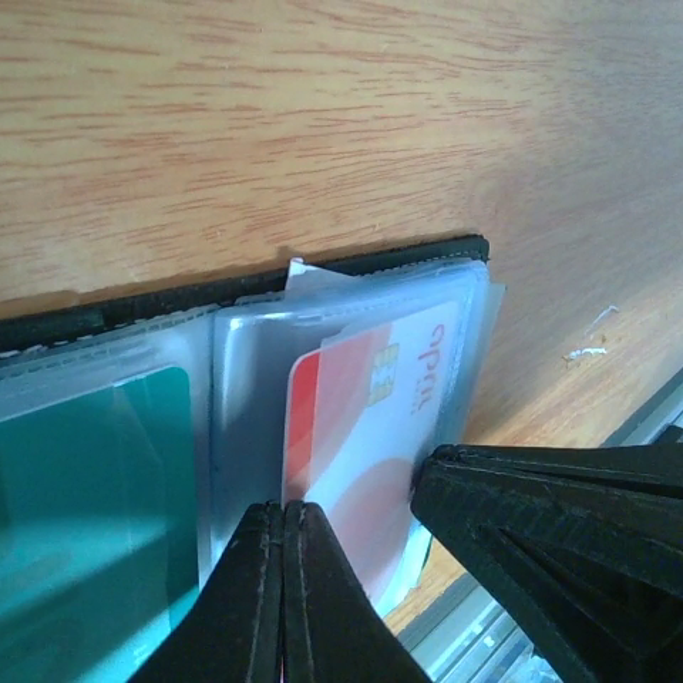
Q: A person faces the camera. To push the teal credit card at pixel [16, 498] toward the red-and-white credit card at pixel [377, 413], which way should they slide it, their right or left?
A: left
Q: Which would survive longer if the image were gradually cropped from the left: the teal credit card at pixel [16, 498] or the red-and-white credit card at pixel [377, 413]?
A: the red-and-white credit card
